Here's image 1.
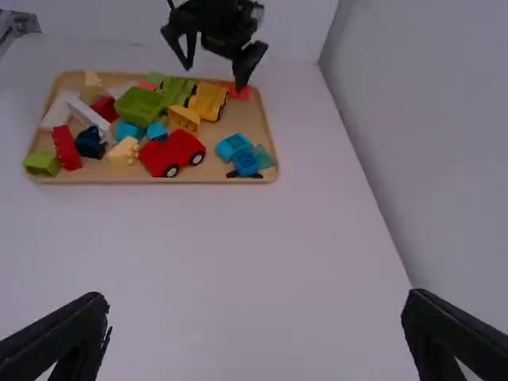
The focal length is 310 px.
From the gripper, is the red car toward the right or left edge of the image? left
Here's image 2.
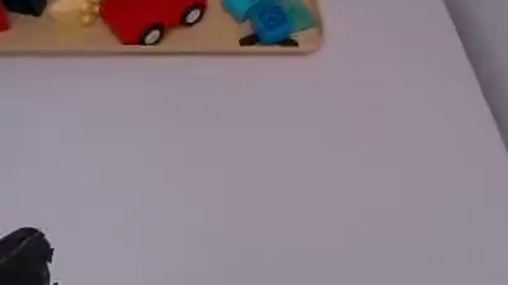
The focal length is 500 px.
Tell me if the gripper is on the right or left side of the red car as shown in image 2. right
